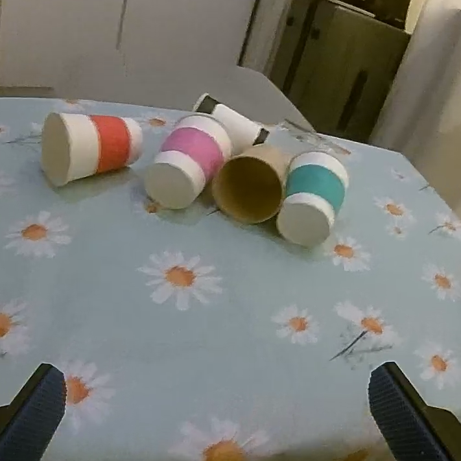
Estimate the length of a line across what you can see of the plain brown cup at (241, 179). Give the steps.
Physical size ≈ 6.8 cm
Endpoints: (218, 171), (283, 194)
Apparent size = √((283 - 218)² + (194 - 171)²) = 69 px
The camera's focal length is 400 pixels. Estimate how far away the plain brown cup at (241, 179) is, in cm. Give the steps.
Depth = focal length · physical size / apparent size = 400 · 6.8 / 69 = 39.4 cm
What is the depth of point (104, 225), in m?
0.35
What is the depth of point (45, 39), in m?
1.29
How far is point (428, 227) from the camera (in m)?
0.51
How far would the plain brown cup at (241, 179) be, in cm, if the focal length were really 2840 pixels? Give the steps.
Depth = focal length · physical size / apparent size = 2840 · 6.8 / 69 = 279.9 cm
